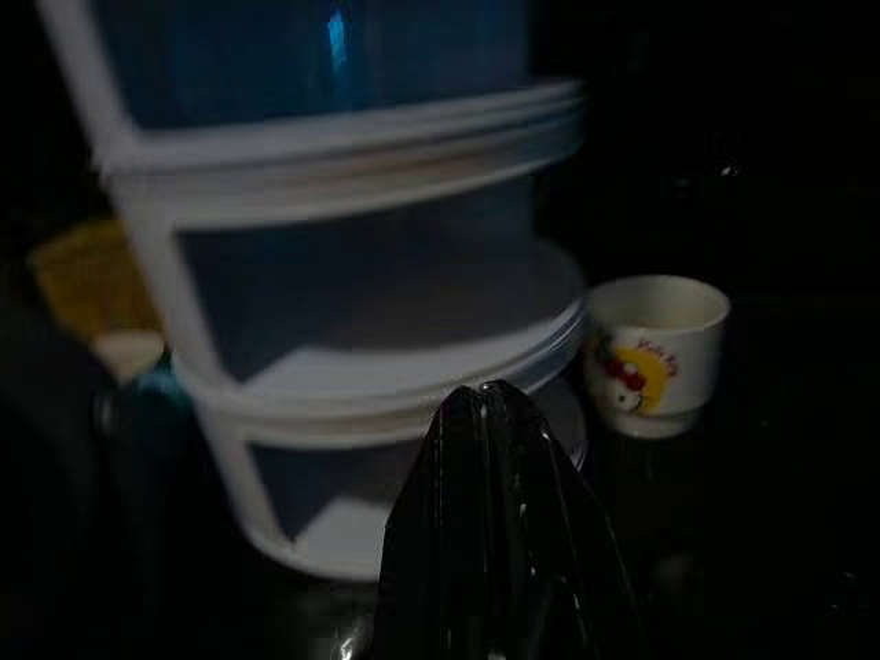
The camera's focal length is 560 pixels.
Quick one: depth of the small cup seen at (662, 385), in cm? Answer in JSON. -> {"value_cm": 36.3}
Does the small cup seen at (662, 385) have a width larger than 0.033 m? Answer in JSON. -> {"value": true}
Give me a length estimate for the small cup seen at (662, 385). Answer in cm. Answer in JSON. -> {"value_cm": 11.6}
